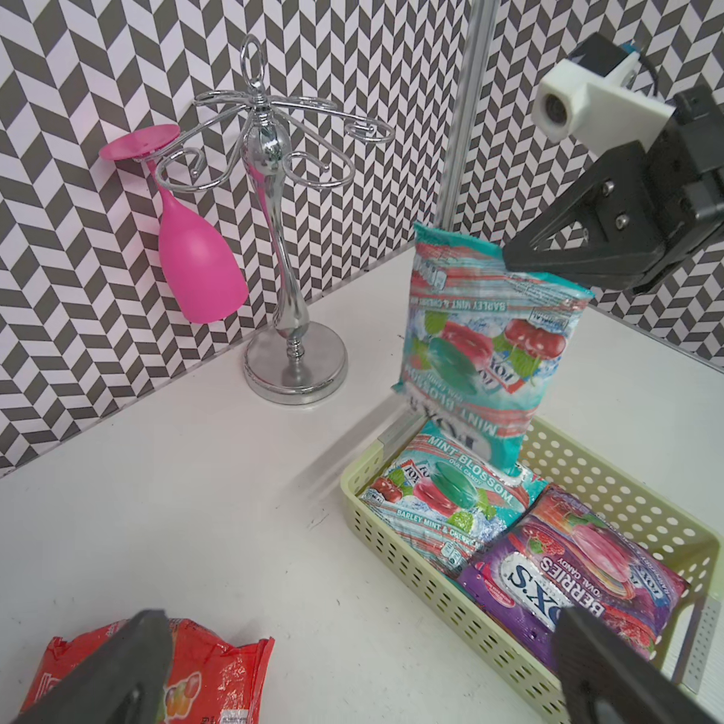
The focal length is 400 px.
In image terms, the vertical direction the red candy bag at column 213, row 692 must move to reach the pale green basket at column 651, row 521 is up.
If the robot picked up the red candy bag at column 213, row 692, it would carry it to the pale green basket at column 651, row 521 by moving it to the right in the frame.
